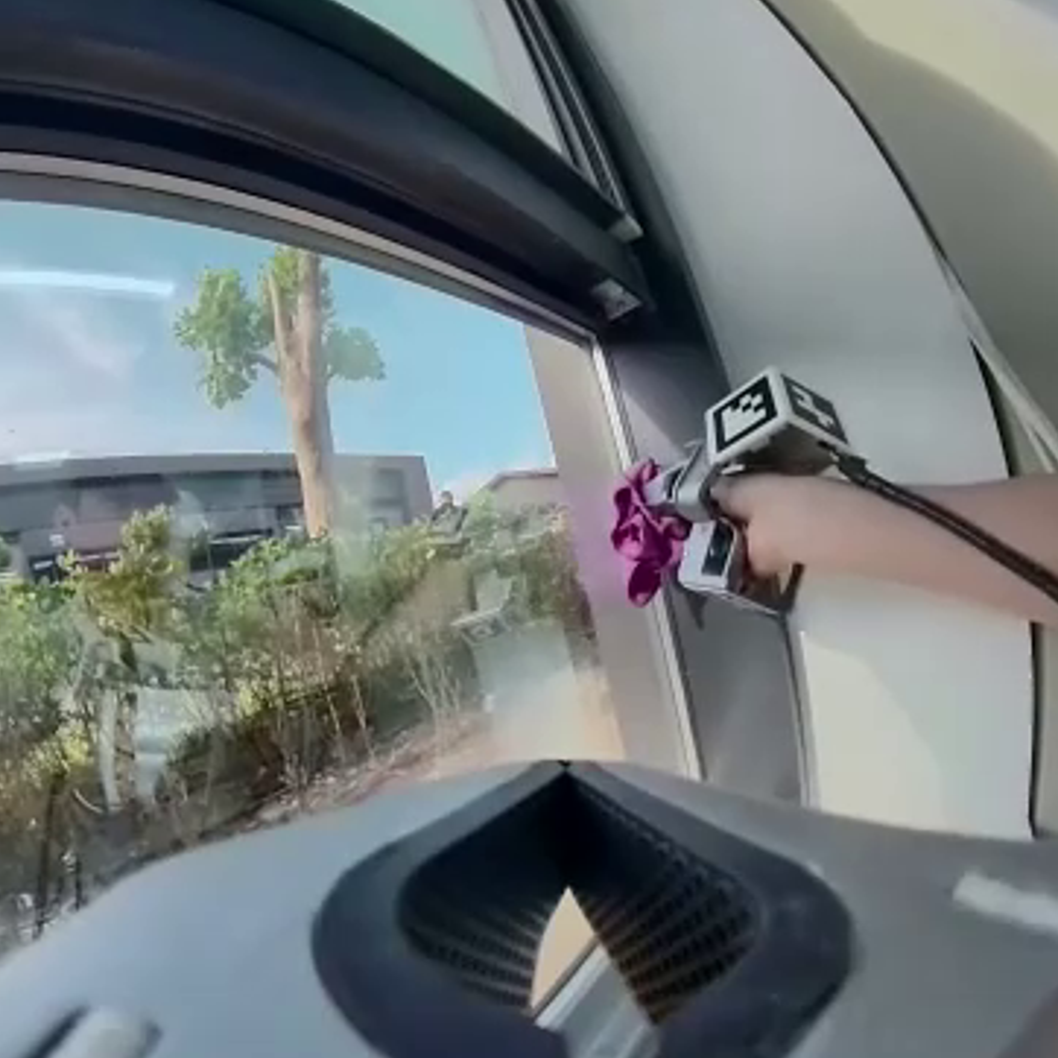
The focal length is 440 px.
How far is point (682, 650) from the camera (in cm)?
48.0
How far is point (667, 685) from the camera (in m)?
0.488
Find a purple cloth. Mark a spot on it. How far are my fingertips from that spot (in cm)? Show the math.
Where the fingertips would meet: at (594, 747), depth ≈ 11.0 cm
Purple cloth: at (650, 539), depth ≈ 40.1 cm
Forward = object depth − fingertip depth = 40.1 − 11.0 = 29.1 cm
Right of the fingertips ≈ 7.1 cm
Down from the fingertips ≈ -5.8 cm
Distance = √(forward² + right² + down²) = √(29.1² + 7.1² + (-5.8)²) = 30.5 cm
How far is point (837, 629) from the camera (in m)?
0.420
